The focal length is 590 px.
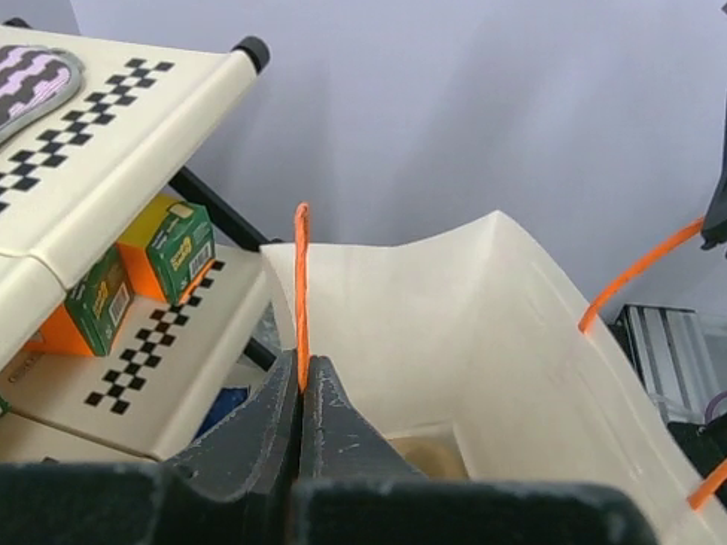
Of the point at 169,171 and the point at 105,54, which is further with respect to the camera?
the point at 105,54

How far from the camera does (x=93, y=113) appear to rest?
369 millimetres

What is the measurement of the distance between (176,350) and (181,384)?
0.038 metres

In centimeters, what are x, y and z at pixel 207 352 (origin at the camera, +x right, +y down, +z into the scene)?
(-13.2, 6.8, 48.6)

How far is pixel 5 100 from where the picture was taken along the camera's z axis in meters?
0.355

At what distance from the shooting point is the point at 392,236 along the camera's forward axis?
807mm

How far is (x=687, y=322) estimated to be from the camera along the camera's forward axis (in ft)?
2.681

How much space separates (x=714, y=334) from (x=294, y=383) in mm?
844

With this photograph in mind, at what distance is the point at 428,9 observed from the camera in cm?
60.3

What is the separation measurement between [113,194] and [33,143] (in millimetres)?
81

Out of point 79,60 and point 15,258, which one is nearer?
point 15,258

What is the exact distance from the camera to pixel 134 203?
322mm

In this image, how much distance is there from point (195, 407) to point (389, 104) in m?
0.408

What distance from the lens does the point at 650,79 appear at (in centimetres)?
61.9

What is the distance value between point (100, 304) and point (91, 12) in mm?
378

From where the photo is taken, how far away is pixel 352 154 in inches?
28.72

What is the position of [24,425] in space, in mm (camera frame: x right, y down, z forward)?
(-263, 119, 431)

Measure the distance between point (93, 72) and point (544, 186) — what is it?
0.519m

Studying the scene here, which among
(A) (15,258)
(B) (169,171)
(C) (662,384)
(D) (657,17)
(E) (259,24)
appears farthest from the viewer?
(C) (662,384)

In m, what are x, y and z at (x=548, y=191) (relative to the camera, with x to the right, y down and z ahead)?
(0.225, -0.098, 0.726)

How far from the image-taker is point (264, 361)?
2.326 feet

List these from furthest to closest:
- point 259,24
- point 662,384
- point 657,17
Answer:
point 662,384 → point 259,24 → point 657,17

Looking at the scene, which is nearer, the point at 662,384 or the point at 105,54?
the point at 105,54
